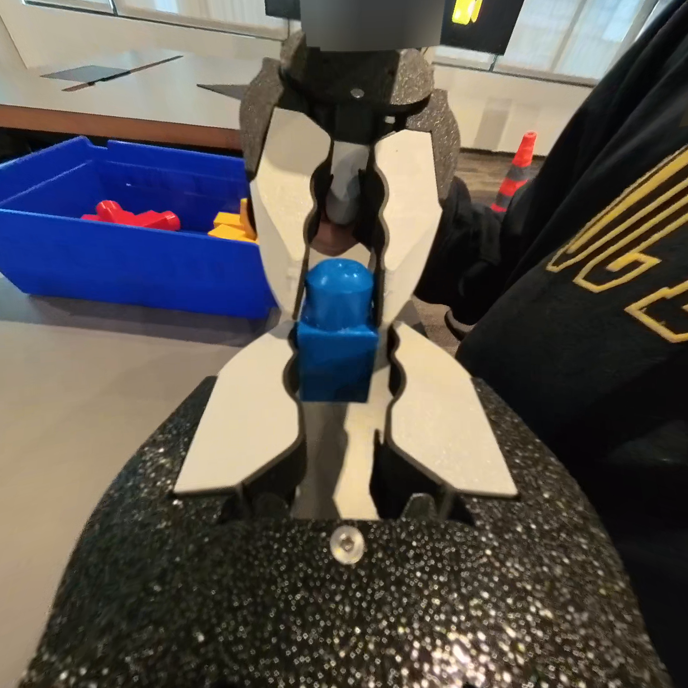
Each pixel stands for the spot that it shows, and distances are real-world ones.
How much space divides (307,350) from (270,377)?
0.91 inches

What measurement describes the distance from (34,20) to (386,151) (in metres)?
4.553

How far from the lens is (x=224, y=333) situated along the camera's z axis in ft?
1.027

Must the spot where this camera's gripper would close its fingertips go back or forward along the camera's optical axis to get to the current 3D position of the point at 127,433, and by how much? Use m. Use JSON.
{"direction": "forward", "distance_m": 0.085}

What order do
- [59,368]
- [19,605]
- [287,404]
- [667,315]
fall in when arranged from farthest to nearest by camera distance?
[59,368] > [19,605] > [667,315] > [287,404]

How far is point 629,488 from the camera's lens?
0.109 meters

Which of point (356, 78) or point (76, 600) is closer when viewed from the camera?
point (76, 600)

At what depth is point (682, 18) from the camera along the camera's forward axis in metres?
0.150

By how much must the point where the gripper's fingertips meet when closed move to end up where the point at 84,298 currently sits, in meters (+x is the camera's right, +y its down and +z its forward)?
(-0.287, -0.041, 0.175)

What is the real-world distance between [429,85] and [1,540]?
35.2 cm

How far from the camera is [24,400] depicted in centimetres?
23.9

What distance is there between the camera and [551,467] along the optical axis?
2.62 inches

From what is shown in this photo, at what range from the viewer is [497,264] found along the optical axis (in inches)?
11.37

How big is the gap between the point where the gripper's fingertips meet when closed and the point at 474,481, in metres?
0.094

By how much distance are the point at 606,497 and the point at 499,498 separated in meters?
0.095

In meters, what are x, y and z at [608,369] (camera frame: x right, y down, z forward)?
(0.111, 0.011, 0.121)

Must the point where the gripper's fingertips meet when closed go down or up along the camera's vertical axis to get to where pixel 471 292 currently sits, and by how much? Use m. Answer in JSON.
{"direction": "up", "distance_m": 0.045}

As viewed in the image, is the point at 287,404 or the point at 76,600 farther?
the point at 287,404

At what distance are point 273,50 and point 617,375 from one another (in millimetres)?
4053

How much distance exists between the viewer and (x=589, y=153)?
0.190 m

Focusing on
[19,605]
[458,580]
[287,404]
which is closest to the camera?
[458,580]

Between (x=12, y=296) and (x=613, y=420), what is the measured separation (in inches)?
20.35

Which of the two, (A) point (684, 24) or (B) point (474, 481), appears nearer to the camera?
(B) point (474, 481)

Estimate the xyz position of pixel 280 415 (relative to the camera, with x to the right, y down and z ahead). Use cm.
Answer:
(-1.7, 2.0, 7.9)

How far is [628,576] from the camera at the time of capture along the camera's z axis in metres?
0.108

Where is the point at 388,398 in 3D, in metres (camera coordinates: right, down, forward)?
(0.043, 0.053, 0.280)

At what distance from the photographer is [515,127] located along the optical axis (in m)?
3.531
